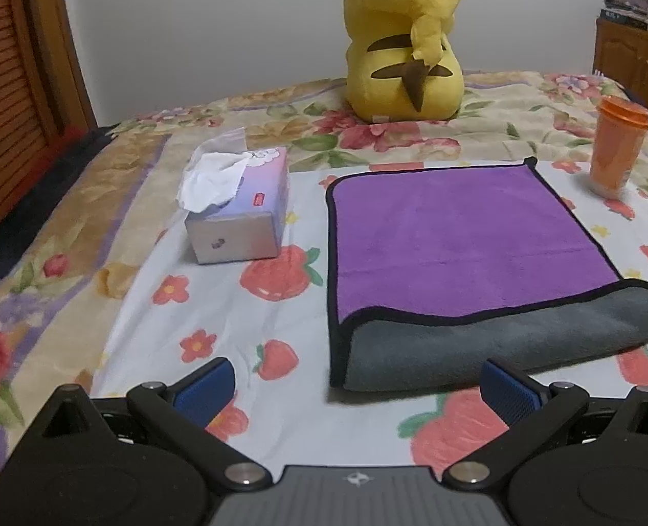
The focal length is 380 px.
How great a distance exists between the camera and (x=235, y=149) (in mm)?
439

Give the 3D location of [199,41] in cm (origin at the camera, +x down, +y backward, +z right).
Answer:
(-98.3, -142.2, -57.7)

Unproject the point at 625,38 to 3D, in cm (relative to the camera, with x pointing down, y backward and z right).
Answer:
(-107.9, -110.7, 136.3)

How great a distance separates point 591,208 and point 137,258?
586 millimetres

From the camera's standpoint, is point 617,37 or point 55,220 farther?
point 617,37

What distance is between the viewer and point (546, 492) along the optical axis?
0.150 feet

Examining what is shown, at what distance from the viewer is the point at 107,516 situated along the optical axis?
4.2cm

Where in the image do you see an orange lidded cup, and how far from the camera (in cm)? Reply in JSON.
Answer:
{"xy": [618, 150], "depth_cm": 36.8}

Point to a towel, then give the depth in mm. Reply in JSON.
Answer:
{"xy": [464, 237], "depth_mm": 373}

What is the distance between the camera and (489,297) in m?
0.307

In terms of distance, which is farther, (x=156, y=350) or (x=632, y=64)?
(x=632, y=64)

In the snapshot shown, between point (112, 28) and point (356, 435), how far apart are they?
1.913 m

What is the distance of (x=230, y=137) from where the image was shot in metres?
0.425

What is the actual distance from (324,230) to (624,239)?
0.359m

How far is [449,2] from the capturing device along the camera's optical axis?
52.9 centimetres

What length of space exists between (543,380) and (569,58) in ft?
6.496

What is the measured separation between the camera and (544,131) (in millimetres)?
632

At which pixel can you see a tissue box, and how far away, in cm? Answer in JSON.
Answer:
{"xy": [239, 211], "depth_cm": 35.6}

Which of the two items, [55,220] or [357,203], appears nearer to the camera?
[357,203]

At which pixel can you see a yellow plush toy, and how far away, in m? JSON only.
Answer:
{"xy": [403, 32], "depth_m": 0.595}

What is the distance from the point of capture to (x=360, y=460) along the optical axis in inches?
8.62
